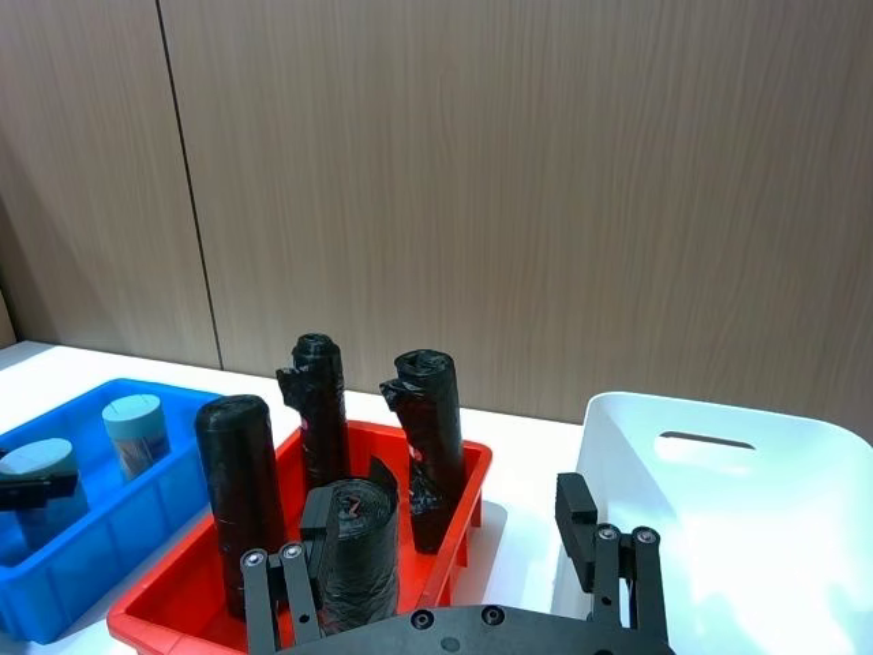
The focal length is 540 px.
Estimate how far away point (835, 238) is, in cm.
48.3
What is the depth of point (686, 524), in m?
0.456
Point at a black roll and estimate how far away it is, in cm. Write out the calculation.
Position in the image: (235, 433)
Edges: (213, 510), (278, 500)
Apparent size = sqrt((278 - 213)**2 + (510 - 500)**2) = 66 px
Actual size ~ 4.0 cm
Distance = focal length * actual size / apparent size = 540 * 4.0 / 66 = 32.7 cm
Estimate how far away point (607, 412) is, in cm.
45.1
